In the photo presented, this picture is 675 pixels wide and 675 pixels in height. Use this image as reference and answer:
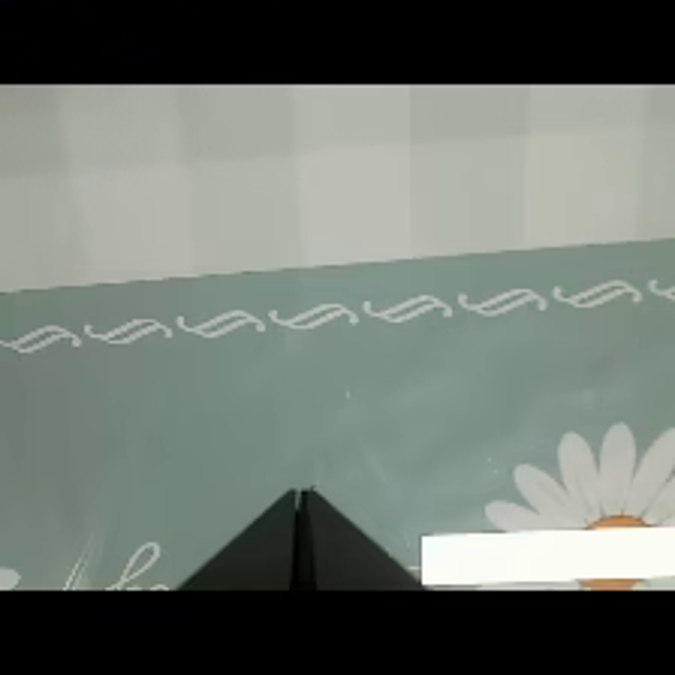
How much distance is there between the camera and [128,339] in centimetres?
28.3

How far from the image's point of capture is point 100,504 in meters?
0.308

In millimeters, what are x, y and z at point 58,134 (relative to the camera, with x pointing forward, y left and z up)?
(256, 87, 89)

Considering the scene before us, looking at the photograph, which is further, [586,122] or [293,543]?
[586,122]

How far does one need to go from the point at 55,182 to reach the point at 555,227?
0.636 ft

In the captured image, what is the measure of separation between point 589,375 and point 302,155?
0.150 m

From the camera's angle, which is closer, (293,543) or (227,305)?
(293,543)

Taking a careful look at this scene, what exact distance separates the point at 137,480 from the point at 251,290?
10.0 centimetres

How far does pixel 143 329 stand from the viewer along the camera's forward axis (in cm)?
28.2

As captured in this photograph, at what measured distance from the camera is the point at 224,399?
29.2cm

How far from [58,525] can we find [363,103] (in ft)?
0.724

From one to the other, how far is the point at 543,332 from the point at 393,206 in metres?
0.082

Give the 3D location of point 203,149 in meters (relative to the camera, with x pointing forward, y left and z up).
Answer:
(0.259, 0.034, 0.085)

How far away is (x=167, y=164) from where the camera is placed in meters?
0.261

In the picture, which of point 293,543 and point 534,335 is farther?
point 534,335

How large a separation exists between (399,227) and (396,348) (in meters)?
0.049

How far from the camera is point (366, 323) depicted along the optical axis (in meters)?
0.283

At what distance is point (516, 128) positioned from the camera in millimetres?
258

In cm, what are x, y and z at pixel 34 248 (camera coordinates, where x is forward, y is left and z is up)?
(27.0, 10.1, 5.0)

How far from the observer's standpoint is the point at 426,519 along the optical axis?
312 millimetres

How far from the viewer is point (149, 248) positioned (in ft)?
0.890
